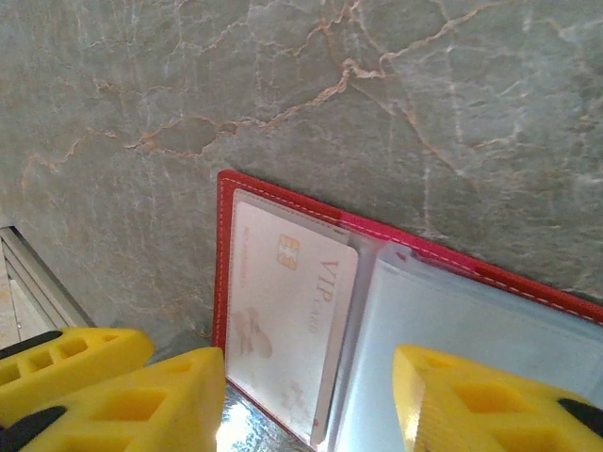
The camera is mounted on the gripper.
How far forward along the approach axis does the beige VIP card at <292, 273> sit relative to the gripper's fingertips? About 4.1 centimetres.
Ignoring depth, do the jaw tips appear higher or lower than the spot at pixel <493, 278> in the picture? Lower.
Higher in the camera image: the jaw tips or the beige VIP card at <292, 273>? The beige VIP card at <292, 273>.
